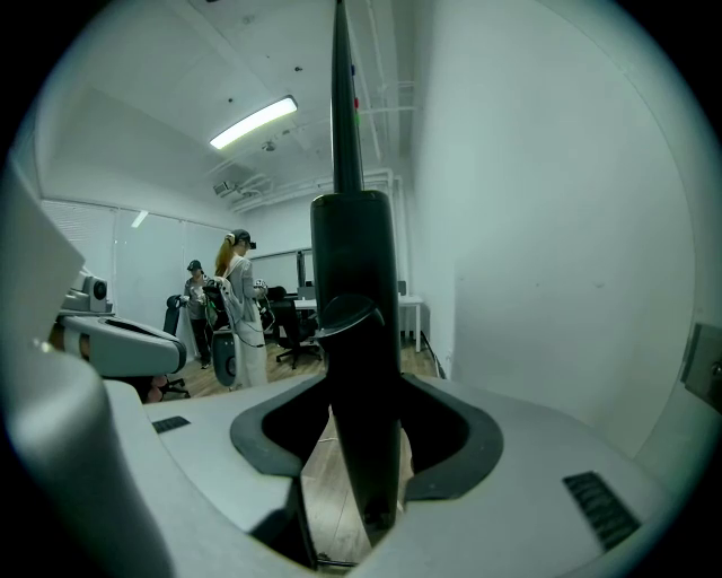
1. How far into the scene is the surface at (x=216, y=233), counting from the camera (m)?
3.08
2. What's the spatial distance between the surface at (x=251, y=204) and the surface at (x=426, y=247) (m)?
4.05
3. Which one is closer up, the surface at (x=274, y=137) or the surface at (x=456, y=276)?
surface at (x=456, y=276)
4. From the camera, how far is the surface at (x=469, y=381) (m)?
1.09
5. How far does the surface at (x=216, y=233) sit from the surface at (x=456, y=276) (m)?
4.64
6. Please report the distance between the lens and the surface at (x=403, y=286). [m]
3.14
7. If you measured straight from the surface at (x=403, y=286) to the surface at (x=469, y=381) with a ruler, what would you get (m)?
2.18
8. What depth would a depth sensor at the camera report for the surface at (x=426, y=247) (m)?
2.58
